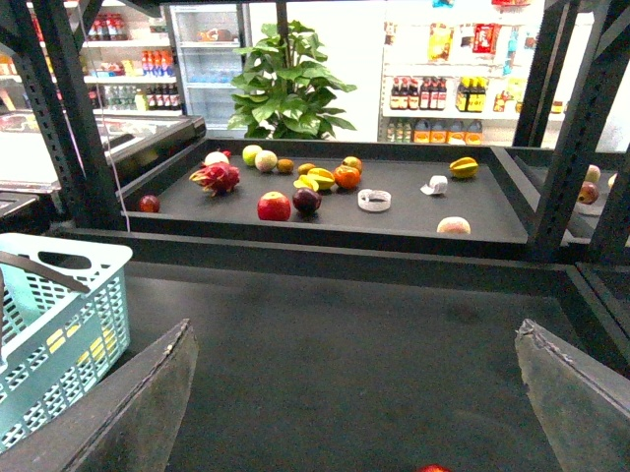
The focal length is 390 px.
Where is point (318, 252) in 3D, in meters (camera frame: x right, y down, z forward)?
(0.006, 0.025, 0.845)

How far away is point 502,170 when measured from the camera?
4.190ft

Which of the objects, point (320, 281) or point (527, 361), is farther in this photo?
point (320, 281)

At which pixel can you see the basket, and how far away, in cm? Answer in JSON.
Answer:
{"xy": [60, 333], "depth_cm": 50.0}

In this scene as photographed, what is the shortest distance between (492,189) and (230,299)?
3.014 ft

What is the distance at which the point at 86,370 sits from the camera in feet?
1.842

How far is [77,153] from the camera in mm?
878

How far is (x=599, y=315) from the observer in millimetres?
657

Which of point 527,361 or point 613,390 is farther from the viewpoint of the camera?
point 527,361

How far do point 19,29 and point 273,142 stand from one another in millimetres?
958

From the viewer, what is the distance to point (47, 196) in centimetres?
95.2

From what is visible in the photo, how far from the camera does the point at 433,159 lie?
4.925 feet

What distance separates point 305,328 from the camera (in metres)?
0.734

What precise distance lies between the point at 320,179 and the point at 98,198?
64.4 centimetres

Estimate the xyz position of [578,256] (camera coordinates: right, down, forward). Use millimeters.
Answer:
(565, 33, 835)

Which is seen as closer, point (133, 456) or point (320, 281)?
point (133, 456)

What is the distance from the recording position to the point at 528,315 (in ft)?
2.441

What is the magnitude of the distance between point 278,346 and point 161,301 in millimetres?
283
